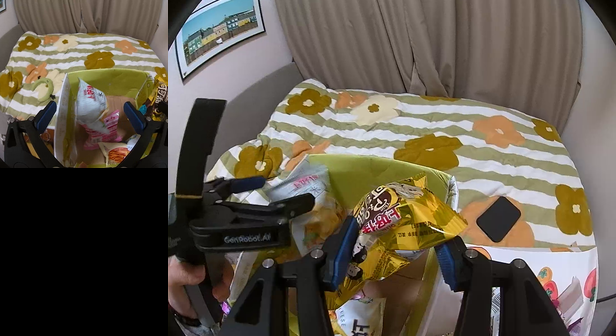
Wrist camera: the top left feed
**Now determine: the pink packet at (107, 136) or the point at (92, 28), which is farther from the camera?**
the point at (92, 28)

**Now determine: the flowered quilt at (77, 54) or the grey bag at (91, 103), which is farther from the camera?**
the flowered quilt

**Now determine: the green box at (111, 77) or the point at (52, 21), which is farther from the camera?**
the point at (52, 21)

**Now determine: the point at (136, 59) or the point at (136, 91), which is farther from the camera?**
the point at (136, 59)

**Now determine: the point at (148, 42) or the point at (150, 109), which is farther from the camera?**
the point at (148, 42)

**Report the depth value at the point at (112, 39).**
0.795 meters

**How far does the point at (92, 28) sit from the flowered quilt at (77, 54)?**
0.537 meters

